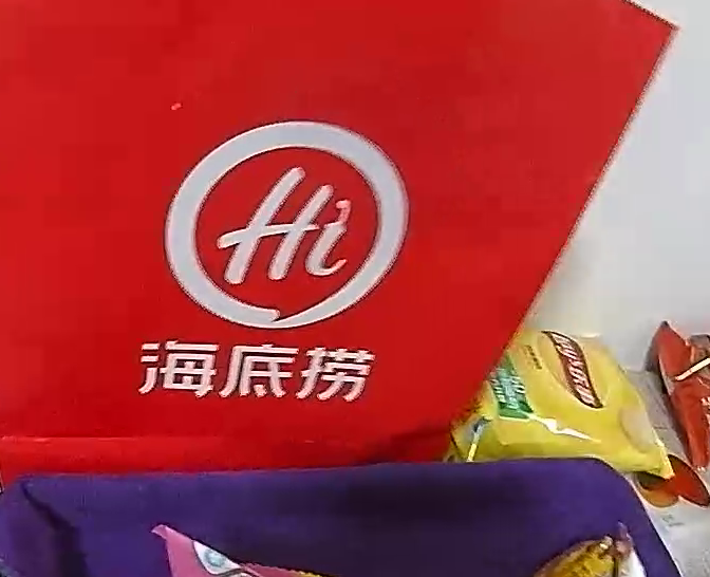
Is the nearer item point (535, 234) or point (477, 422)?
point (535, 234)

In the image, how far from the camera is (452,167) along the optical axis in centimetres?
22.6

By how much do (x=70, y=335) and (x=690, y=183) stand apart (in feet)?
1.376

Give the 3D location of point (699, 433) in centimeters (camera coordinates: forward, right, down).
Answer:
(45.9, 27.7, 10.2)

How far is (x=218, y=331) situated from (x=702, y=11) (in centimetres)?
34.9

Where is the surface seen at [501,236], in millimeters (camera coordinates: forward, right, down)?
(249, 56, -22)

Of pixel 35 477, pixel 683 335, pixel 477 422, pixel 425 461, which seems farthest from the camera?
pixel 683 335

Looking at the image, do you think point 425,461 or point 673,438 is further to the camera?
point 673,438

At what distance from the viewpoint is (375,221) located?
0.232 metres

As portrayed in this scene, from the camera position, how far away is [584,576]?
26.4cm

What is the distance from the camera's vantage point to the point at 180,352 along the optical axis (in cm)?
24.3

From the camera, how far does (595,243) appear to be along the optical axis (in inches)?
17.32

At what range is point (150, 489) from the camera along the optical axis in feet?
0.853

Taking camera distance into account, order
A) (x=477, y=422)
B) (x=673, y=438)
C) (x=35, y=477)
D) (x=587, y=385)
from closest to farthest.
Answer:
(x=35, y=477)
(x=477, y=422)
(x=587, y=385)
(x=673, y=438)

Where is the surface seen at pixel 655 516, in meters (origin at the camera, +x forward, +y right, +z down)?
(0.388, 0.207, 0.144)

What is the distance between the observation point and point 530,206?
0.242m

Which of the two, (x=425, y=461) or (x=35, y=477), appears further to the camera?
(x=425, y=461)

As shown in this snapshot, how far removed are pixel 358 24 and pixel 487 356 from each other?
16.1 centimetres

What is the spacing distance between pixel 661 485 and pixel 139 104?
41.9 cm

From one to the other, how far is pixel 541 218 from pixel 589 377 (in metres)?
0.207

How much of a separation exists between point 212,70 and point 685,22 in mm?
312

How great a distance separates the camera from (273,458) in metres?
0.287

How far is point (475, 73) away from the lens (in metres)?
0.204
